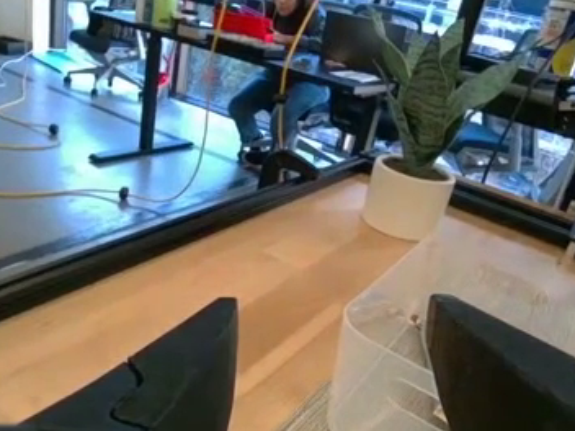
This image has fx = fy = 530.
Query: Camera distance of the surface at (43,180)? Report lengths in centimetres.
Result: It's 264.7 centimetres away.
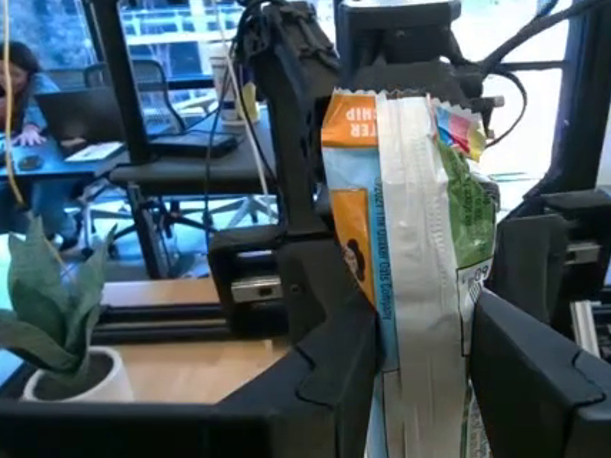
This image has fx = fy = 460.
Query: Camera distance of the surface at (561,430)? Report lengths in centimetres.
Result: It's 5.4 centimetres away.
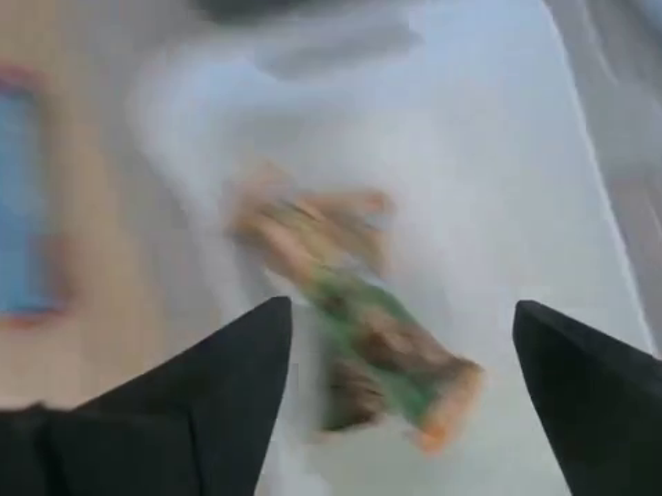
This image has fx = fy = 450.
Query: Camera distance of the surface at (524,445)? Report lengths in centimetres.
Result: It's 21.6 centimetres away.
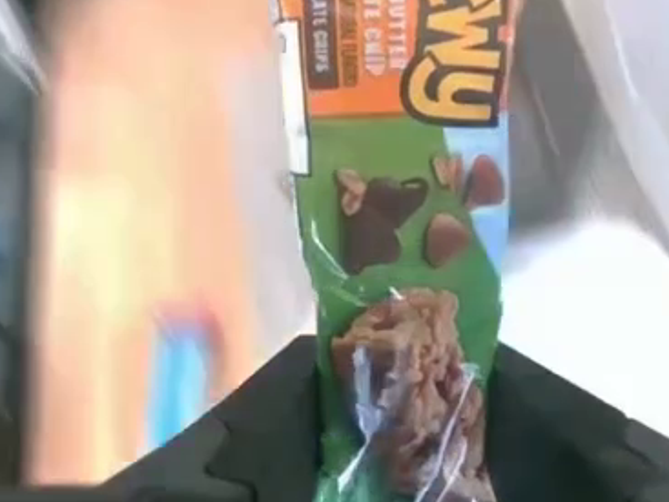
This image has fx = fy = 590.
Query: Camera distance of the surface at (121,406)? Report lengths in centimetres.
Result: It's 35.0 centimetres away.
